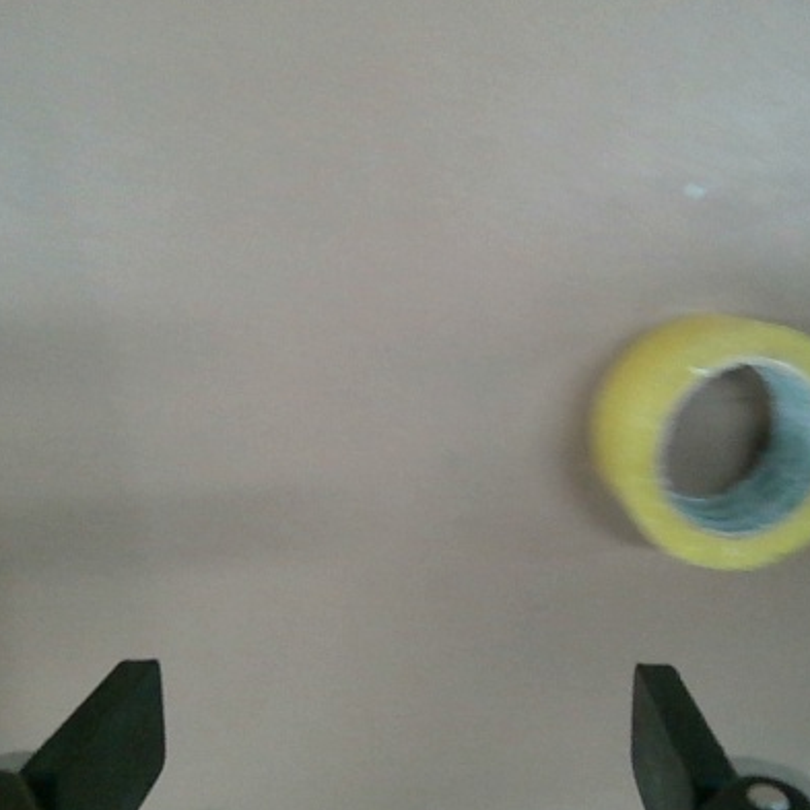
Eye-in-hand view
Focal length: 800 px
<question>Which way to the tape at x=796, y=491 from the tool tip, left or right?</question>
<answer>right</answer>
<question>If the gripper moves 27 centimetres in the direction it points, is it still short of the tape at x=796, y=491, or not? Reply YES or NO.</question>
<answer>NO.</answer>
